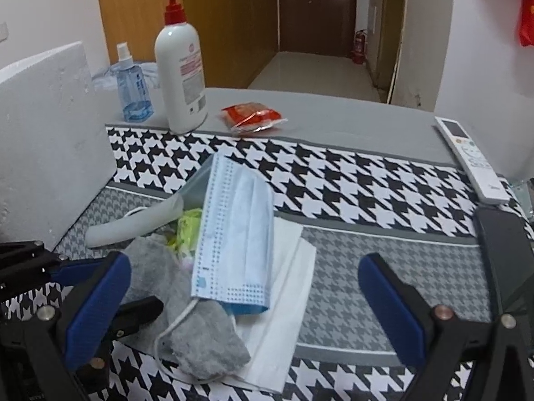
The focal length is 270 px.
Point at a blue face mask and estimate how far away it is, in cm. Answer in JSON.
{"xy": [234, 251], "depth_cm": 15.1}
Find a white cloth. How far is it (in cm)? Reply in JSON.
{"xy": [269, 335], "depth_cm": 14.8}
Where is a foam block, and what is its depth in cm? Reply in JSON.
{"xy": [46, 162], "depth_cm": 20.1}
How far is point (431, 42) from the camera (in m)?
1.009
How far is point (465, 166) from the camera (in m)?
0.262
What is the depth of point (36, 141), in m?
0.186
